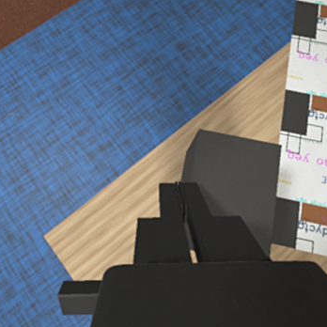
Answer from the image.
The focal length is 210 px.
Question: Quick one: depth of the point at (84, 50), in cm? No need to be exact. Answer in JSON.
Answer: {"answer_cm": 24}

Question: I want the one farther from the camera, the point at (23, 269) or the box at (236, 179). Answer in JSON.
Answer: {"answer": "point at (23, 269)"}

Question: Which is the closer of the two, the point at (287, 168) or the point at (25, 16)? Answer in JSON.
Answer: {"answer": "point at (287, 168)"}

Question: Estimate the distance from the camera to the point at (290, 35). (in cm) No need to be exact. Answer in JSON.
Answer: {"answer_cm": 26}

